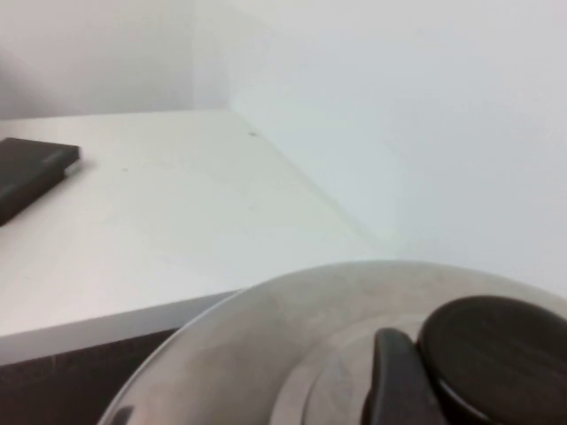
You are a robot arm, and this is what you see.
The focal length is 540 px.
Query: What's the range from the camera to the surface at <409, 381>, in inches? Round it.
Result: 4 in
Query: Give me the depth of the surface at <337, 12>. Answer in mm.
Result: 533 mm
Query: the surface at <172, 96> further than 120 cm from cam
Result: no
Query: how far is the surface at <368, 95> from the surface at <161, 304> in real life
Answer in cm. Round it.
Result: 27 cm
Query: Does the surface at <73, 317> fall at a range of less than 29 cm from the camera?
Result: no
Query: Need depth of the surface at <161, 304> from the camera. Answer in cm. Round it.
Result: 45 cm
